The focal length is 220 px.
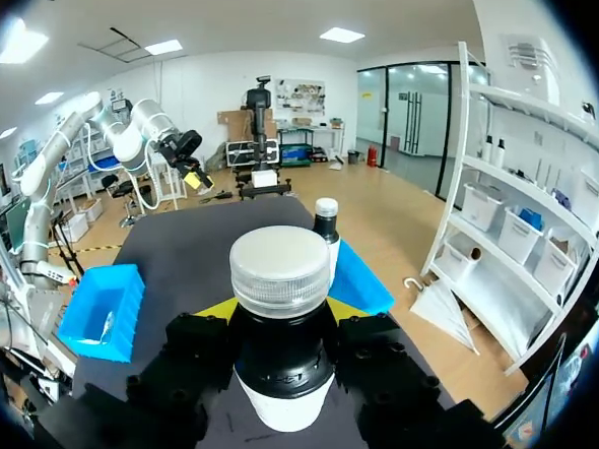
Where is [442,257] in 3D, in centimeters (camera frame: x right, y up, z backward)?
(104.9, -24.4, -131.5)

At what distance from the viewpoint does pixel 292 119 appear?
4.327 m

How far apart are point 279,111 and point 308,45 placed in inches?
64.57

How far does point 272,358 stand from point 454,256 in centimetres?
154.8

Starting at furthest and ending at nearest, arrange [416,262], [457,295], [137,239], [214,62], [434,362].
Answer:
[214,62] → [416,262] → [457,295] → [434,362] → [137,239]

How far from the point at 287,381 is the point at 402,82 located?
4.640 metres

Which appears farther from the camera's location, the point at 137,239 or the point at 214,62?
the point at 214,62

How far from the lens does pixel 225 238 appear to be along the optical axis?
0.628 meters

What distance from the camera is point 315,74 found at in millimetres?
3958

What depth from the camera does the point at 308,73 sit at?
3897mm

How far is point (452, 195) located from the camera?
117.1 centimetres

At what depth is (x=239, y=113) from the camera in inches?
142.14

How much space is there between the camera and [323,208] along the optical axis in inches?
14.54

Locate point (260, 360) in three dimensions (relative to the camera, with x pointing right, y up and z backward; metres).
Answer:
(-0.018, -0.064, -0.086)

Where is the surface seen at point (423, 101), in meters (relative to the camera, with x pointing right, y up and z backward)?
(2.222, 2.167, -2.867)

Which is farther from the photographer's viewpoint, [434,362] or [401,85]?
[401,85]

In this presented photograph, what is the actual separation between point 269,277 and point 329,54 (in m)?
5.410

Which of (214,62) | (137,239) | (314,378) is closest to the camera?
(314,378)

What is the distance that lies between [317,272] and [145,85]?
490.7cm

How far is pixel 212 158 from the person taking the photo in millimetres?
3891

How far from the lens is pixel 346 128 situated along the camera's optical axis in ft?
15.969

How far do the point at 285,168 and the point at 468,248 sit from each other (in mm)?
3547

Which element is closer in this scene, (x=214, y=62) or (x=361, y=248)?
(x=361, y=248)
